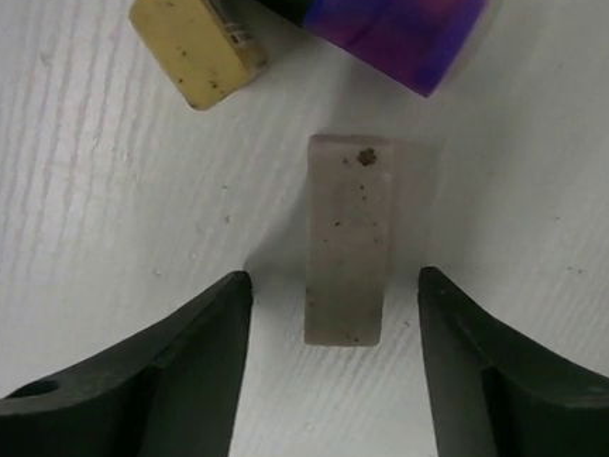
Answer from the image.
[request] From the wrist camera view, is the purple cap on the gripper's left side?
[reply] no
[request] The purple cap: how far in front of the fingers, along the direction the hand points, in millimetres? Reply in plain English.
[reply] In the pointing direction, the distance still to close between the jaws and the purple cap is 24 mm.
